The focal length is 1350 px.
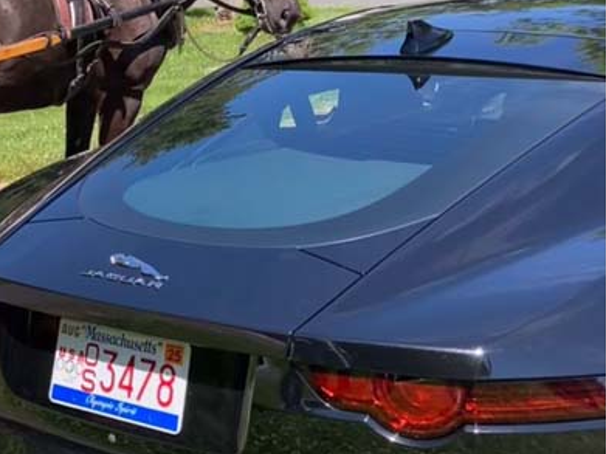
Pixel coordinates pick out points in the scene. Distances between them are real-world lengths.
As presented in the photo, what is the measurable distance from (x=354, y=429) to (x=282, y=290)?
9.6 inches

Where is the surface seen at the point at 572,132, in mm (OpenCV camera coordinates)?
(453, -158, 2307)

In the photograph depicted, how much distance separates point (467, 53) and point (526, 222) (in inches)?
25.7

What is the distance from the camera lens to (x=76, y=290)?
2241 millimetres

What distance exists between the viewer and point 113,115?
20.2ft

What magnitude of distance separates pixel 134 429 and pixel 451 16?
125 cm

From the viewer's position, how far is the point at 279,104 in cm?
283

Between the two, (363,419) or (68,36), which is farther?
(68,36)

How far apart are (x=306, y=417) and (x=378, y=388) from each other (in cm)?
13

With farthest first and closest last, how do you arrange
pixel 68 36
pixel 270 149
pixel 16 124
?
pixel 16 124, pixel 68 36, pixel 270 149

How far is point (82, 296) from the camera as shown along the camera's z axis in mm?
2222

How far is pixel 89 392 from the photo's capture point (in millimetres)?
2254

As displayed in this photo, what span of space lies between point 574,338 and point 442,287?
0.21 meters

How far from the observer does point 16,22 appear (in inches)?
219

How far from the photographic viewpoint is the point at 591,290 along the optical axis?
76.2 inches

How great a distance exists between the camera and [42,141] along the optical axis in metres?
8.92

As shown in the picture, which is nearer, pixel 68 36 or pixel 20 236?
pixel 20 236

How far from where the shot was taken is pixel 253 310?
2.02 m

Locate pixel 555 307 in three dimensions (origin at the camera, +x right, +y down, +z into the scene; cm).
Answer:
(36, 11, 193)

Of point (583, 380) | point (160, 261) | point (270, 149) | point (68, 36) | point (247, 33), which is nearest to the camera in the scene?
point (583, 380)

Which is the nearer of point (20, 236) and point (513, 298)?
point (513, 298)

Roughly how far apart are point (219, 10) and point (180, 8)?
900 millimetres

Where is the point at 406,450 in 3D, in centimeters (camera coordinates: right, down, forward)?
(15, 32, 191)
